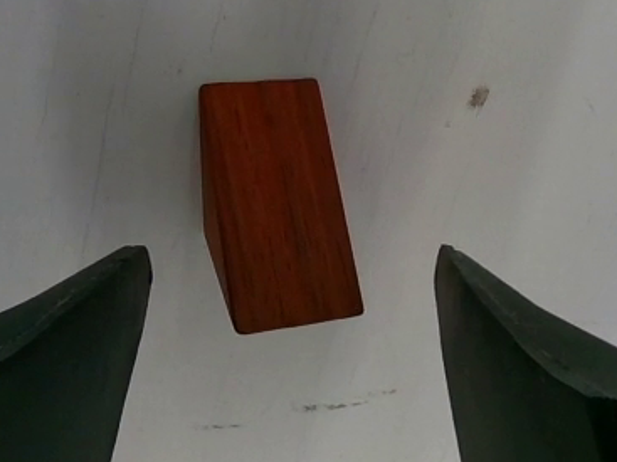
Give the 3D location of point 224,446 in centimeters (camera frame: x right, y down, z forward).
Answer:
(-2.7, 7.0, 21.9)

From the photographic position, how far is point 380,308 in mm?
209

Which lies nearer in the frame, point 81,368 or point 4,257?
point 81,368

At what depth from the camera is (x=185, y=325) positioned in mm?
189

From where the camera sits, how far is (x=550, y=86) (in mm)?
184

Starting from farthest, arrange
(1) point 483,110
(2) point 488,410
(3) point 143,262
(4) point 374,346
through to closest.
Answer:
(4) point 374,346 → (1) point 483,110 → (3) point 143,262 → (2) point 488,410

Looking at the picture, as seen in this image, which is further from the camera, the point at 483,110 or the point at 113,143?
the point at 483,110

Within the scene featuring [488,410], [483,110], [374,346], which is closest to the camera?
[488,410]

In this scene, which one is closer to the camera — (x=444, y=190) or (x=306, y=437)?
(x=444, y=190)

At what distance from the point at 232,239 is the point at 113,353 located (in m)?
0.036

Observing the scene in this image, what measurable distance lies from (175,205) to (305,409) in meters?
0.090

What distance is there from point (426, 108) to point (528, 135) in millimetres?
37

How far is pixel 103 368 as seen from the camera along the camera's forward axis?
4.71 inches

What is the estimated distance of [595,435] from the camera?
63mm

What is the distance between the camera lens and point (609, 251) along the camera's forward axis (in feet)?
0.746

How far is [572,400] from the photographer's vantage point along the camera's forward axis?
6.9cm

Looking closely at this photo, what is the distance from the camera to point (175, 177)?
6.49 inches

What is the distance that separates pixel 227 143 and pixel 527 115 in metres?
0.090

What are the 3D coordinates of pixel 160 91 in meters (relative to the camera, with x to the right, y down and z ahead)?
(-0.035, -0.033, 0.152)

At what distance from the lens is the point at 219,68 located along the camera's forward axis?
0.504 feet

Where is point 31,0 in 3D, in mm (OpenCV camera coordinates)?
(-58, -48, 134)

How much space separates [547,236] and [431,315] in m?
0.046
